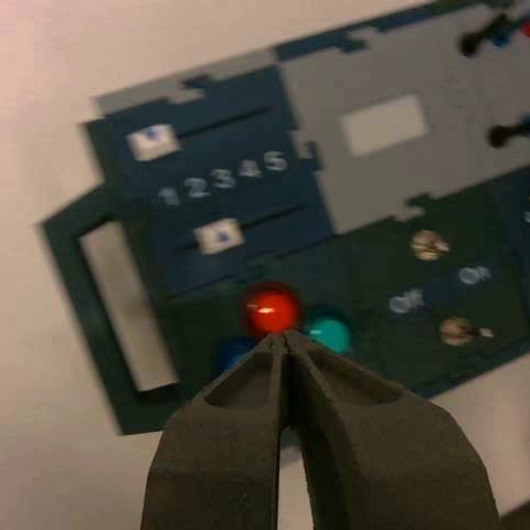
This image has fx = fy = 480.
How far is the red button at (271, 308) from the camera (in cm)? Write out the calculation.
Real span: about 2.8 cm
Endpoints: (247, 315), (297, 301)
Apparent span = sqrt((297 - 247)^2 + (315 - 301)^2) = 52 px
Distance from the camera = focal length * real span / apparent span = 480 * 2.8 / 52 = 25.8 cm
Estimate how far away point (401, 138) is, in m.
0.274
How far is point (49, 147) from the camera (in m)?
0.319
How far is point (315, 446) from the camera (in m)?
0.109
